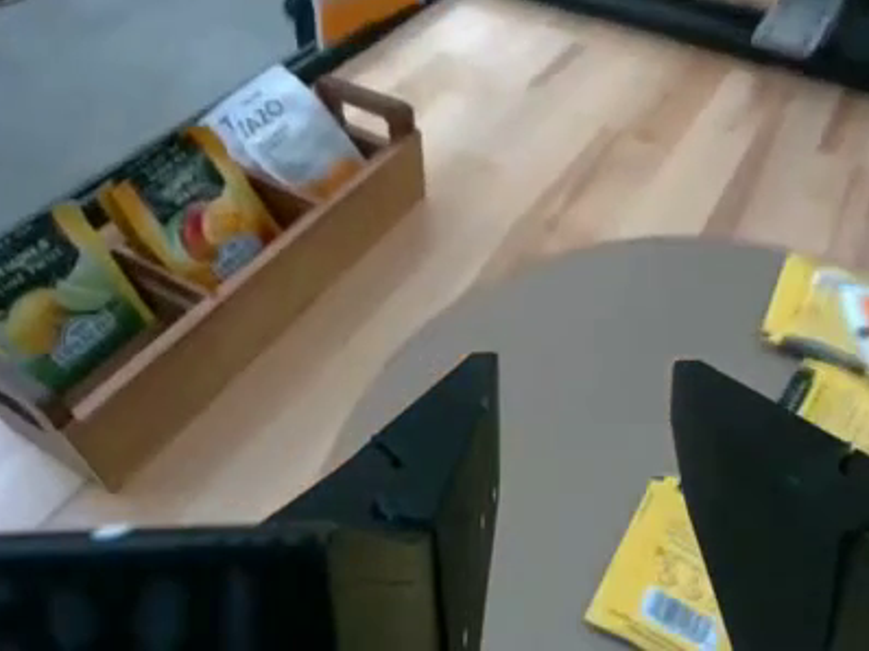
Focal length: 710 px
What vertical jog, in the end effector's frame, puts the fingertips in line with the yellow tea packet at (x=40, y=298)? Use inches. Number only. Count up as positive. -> -2.6
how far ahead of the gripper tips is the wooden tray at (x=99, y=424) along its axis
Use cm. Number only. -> 15.2
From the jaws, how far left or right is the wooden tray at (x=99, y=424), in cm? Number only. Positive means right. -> -18.8
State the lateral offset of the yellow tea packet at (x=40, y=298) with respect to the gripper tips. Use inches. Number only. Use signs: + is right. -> -9.1
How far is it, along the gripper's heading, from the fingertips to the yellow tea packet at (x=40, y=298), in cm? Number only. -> 19.4
